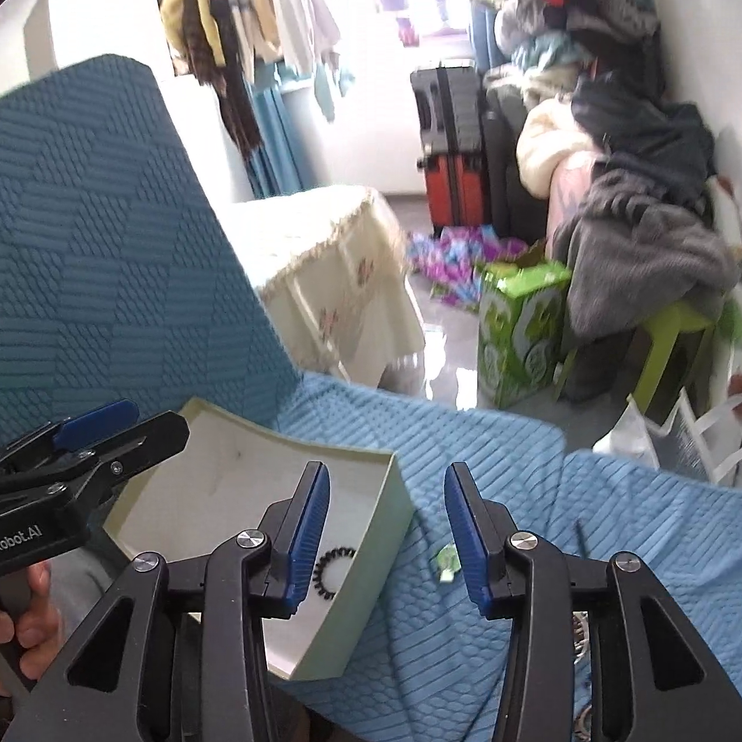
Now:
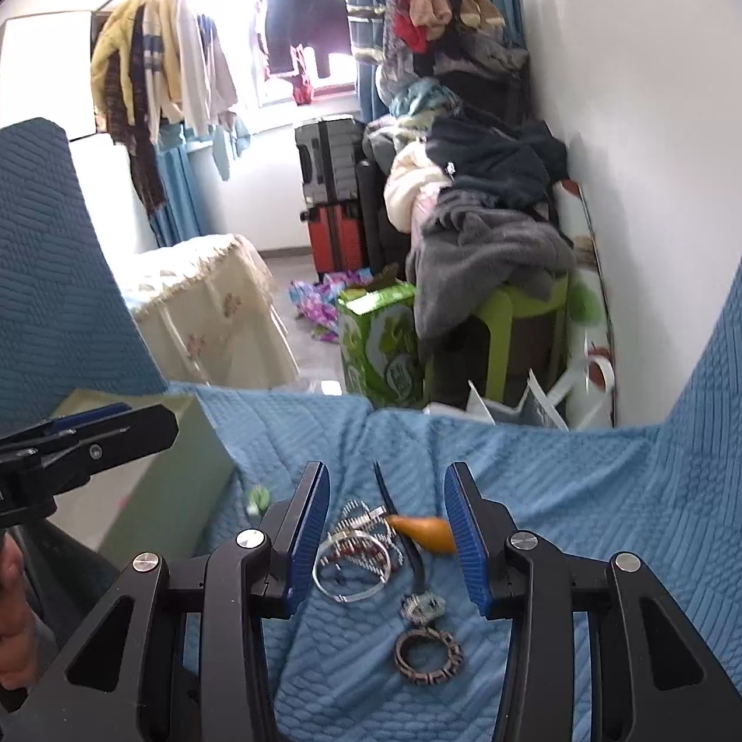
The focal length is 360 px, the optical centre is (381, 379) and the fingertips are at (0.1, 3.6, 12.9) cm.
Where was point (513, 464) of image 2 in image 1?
[692, 527]
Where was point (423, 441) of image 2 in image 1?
[623, 497]
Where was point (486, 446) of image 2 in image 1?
[672, 505]
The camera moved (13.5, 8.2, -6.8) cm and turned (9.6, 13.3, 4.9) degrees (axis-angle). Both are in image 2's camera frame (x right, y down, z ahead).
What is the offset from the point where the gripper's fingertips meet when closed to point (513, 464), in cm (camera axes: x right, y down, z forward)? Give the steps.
Same point in image 1: (692, 527)
Lens distortion: too large to triangulate
Depth: about 35.0 cm
Right of the camera: about 13.8 cm
Down from the camera: about 8.8 cm
From the fingertips = (right, down, depth) - fingertips = (13.8, 8.8, 35.0) - (0.1, 3.6, 12.9) = (13.7, 5.2, 22.1) cm
Between the fingers? no
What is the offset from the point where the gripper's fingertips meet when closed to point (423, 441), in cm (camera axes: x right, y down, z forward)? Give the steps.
Same point in image 1: (623, 497)
Lens distortion: too large to triangulate
Depth: about 37.3 cm
Right of the camera: about 4.5 cm
Down from the camera: about 6.6 cm
From the fingertips = (right, down, depth) - fingertips = (4.5, 6.6, 37.3) - (0.1, 3.6, 12.9) = (4.4, 3.0, 24.4) cm
Between the fingers? no
